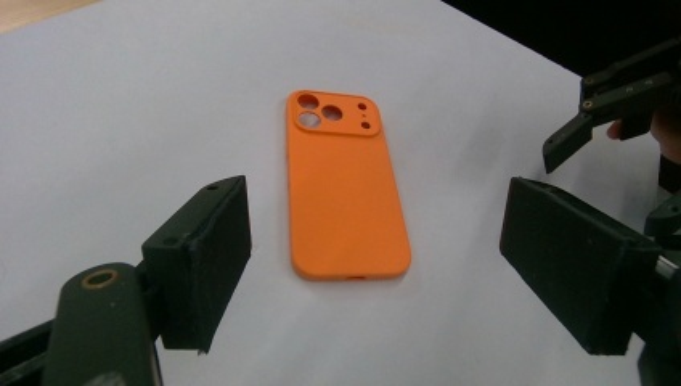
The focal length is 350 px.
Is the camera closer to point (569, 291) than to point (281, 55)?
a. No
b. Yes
b.
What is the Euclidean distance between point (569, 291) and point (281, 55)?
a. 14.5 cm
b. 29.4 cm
b.
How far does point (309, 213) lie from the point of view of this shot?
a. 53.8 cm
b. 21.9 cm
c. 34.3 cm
b.
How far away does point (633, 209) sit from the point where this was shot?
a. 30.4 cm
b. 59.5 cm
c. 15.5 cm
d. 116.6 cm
a.
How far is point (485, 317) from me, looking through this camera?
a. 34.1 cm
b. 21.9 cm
b.
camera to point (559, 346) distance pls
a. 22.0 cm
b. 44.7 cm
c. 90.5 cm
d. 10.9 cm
a.
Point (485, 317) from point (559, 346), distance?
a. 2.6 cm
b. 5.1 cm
b.
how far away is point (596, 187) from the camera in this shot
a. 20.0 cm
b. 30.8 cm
b.
